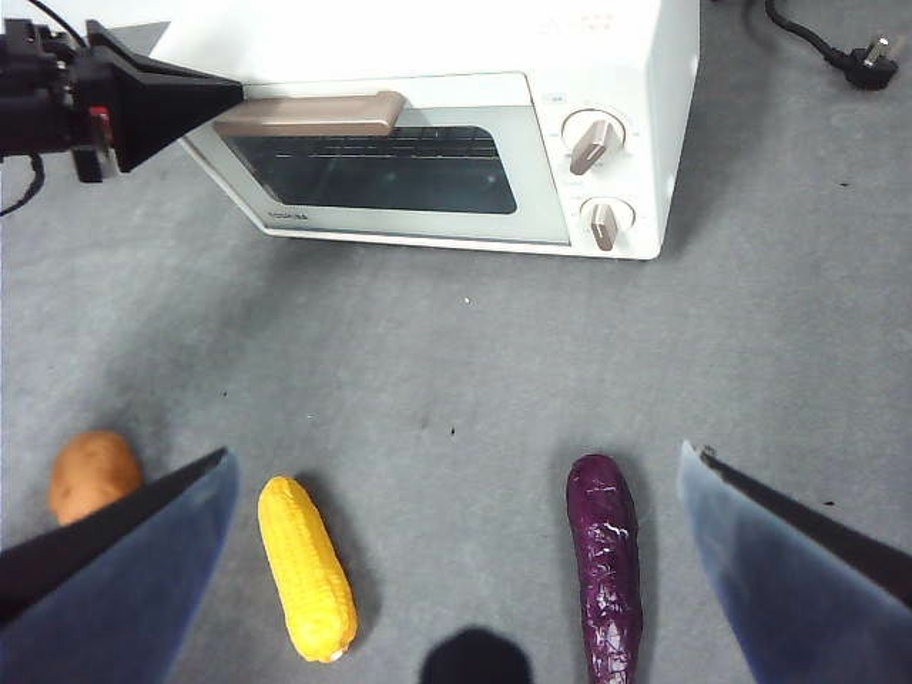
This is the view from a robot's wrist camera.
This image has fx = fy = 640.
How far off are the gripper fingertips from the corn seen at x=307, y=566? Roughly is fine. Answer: 325 mm
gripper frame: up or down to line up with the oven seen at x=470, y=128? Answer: Up
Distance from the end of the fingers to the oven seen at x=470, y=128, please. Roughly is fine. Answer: 316 mm
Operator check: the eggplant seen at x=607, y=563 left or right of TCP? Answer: Right
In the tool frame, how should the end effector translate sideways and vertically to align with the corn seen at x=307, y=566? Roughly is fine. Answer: Left: 103 mm and down: 215 mm
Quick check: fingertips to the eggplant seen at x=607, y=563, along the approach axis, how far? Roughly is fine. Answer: 183 mm
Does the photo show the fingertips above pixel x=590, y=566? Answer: Yes
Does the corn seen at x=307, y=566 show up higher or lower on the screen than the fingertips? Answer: Lower
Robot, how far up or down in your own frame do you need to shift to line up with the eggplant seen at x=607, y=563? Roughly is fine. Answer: Down: 182 mm
